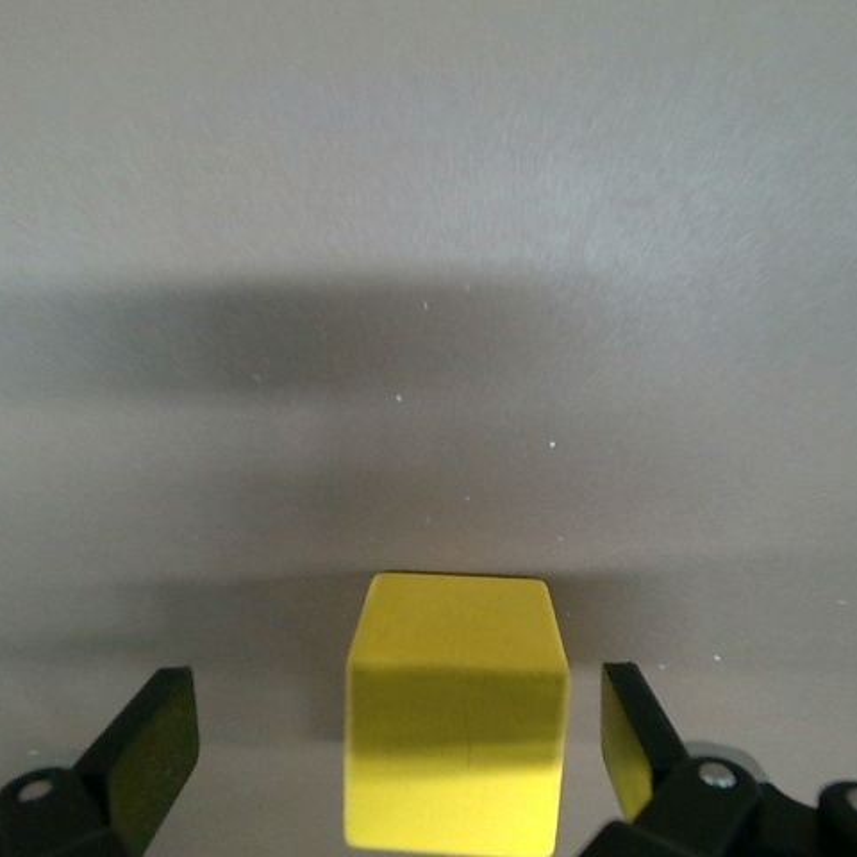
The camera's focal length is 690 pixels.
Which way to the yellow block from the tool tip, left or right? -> Right
